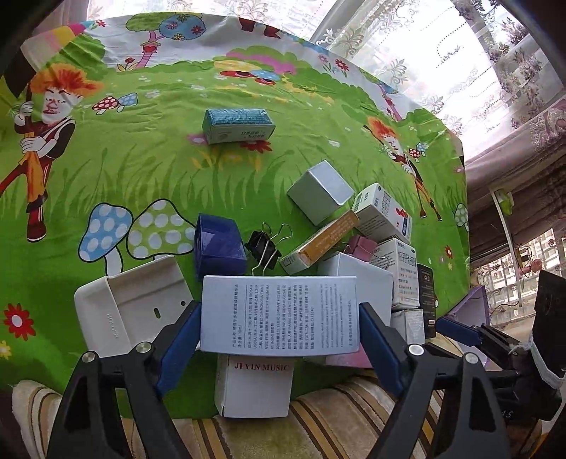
- the dark blue box at 219,244 camera depth: 0.136 m.
- range to the green cartoon cloth at 142,170: 0.159 m.
- less depth (the spot at 298,247 vs the spot at 271,400): The spot at 271,400.
- 3D dist the spot at 383,88 to the green cartoon cloth at 142,170: 0.666 m.
- depth to the spot at 383,88: 0.469 m.
- the spot at 419,273 ↔ the dark blue box at 219,244 distance: 0.202 m.
- the spot at 437,280 depth (from camera): 0.280 m.
